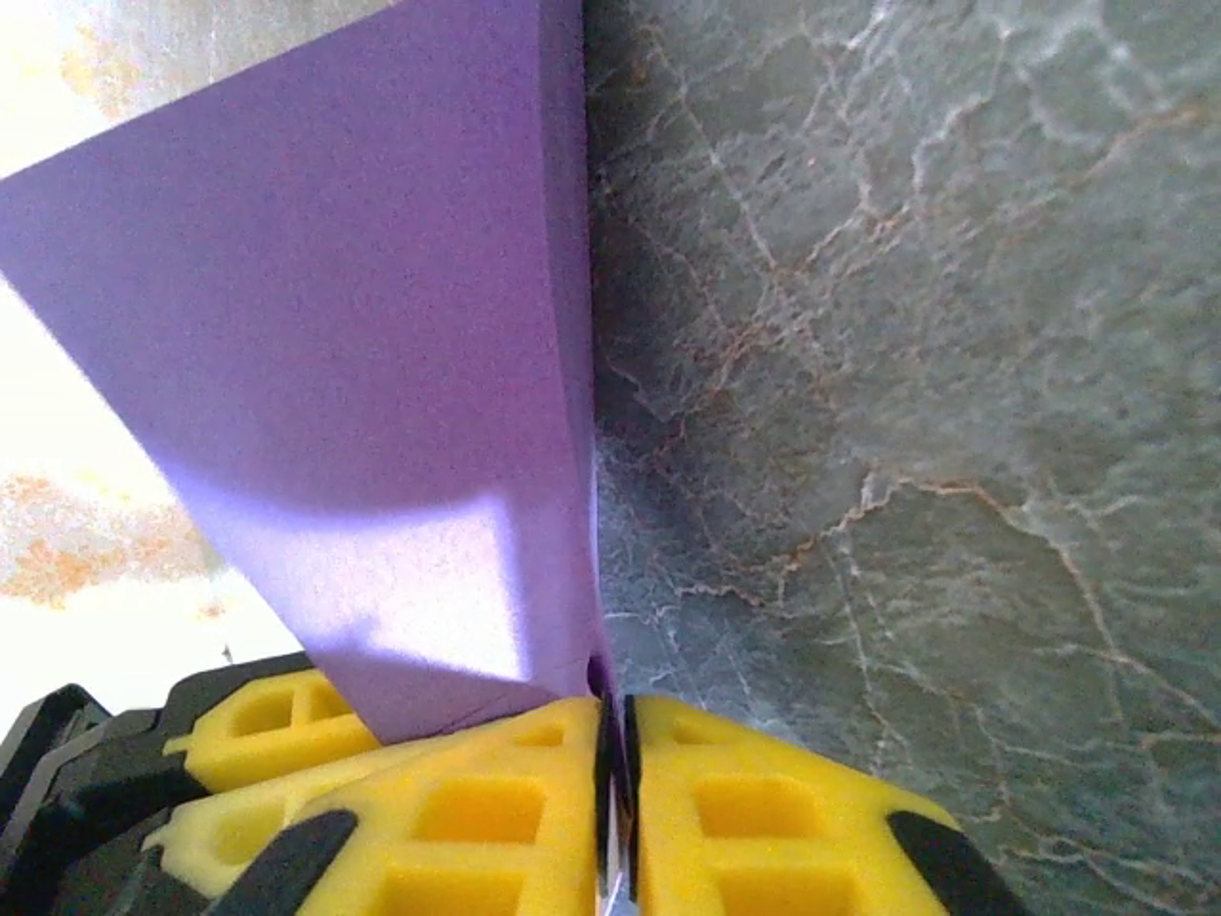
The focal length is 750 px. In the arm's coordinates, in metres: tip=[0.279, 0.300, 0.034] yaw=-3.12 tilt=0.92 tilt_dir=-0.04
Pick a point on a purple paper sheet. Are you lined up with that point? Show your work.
Purple paper sheet: pixel (311, 271)
Where the gripper would land, going straight down: (718, 677)
Offset right in the picture ≈ -0.029 m
Offset up in the picture ≈ 0.056 m
Picture right, in the arm's axes = (cos(yaw), sin(yaw)) = (cos(-3.12), sin(-3.12)) = (-1.000, -0.022)
Picture up, in the arm's axes = (-sin(yaw), cos(yaw)) = (0.022, -1.000)
Move = offset right × picture right + offset up × picture up = -0.029 × (-1.000, -0.022) + 0.056 × (0.022, -1.000) = (0.030, -0.055) m
Goal = tip + move = (0.279, 0.300) + (0.030, -0.055) = (0.309, 0.245) m
Length of the move = √(0.030² + (-0.055)²) = 0.063 m
Lined up (within 0.02 m)? 0.063 ≥ 0.02, so no
